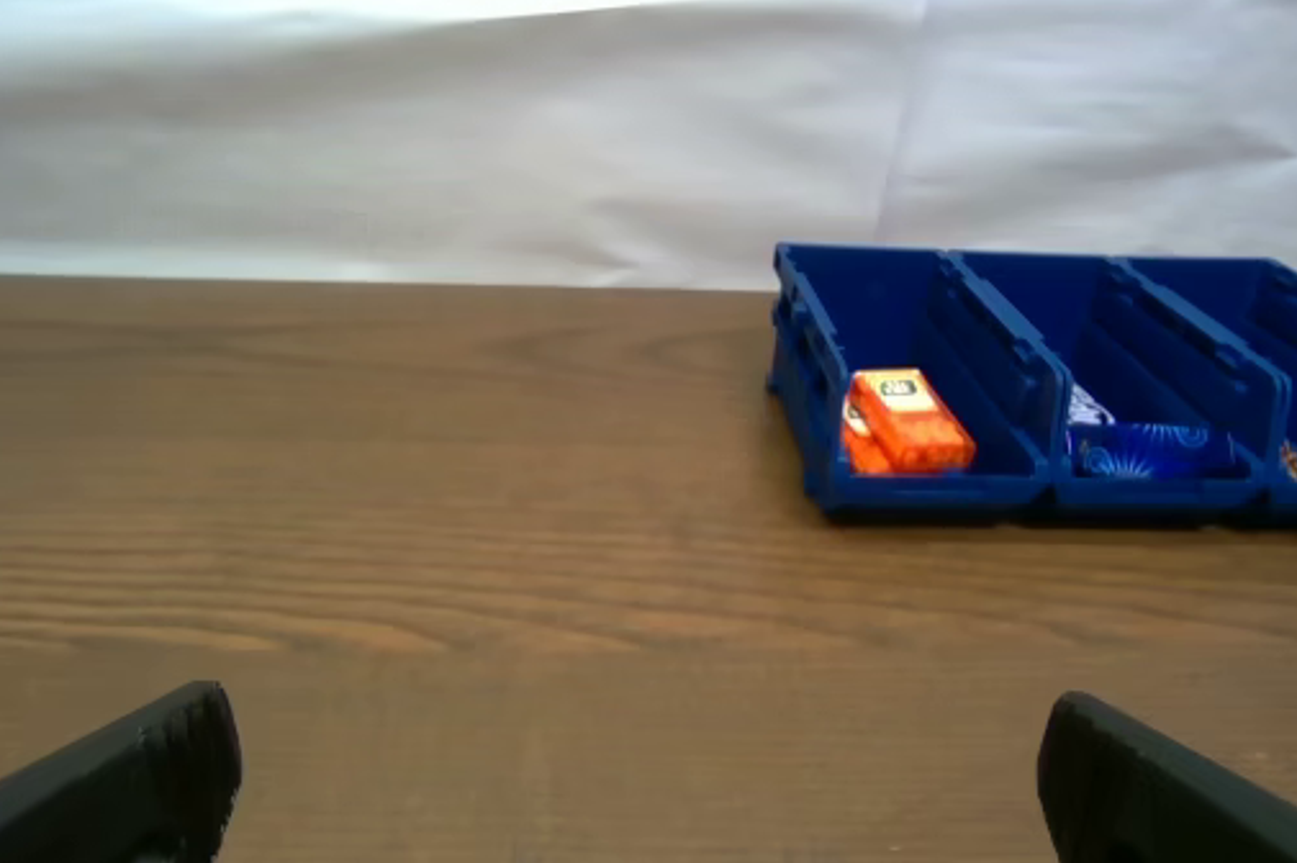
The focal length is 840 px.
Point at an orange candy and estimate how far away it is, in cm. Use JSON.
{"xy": [905, 419], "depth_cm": 38.3}
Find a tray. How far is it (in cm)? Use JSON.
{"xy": [807, 355], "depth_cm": 40.8}
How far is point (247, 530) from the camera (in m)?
0.372
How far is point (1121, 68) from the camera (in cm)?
53.5
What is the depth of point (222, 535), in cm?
36.9
